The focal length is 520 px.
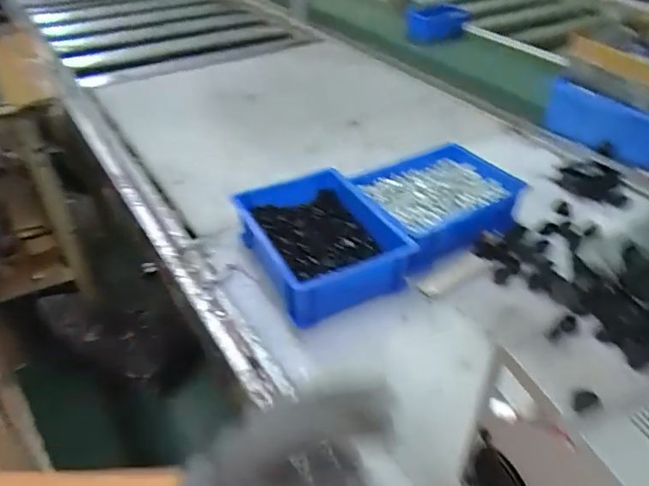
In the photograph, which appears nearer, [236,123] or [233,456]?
[233,456]

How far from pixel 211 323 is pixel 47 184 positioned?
0.765 metres

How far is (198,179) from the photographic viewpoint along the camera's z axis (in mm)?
1128

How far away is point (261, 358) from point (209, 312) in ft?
0.282

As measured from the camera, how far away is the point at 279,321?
556mm

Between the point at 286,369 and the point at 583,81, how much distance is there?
0.693 m

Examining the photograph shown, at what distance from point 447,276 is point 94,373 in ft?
3.426

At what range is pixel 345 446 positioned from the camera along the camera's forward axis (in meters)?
0.343

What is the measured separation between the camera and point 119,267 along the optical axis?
5.176ft

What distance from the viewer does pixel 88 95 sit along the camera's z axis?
3.429 feet

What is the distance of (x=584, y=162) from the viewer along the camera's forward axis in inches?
31.00

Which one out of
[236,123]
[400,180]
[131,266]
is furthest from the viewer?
[131,266]

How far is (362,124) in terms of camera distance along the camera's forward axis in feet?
3.101

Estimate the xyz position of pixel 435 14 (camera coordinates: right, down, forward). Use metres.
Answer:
(0.295, -0.608, 1.375)

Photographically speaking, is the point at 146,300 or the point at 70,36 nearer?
the point at 70,36

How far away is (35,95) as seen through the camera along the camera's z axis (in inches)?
40.62

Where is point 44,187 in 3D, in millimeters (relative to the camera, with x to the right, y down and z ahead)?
(-596, -118, 1131)

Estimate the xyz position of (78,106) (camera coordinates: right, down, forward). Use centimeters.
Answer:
(-45.6, -25.5, 98.5)

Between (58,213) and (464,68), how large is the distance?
1.011 metres

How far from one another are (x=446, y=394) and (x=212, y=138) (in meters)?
0.782

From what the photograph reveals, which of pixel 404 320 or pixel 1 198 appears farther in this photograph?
pixel 1 198

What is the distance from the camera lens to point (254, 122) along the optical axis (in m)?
1.031

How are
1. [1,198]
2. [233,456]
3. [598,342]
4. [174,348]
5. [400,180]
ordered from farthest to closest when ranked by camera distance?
[174,348] > [1,198] > [400,180] > [598,342] > [233,456]
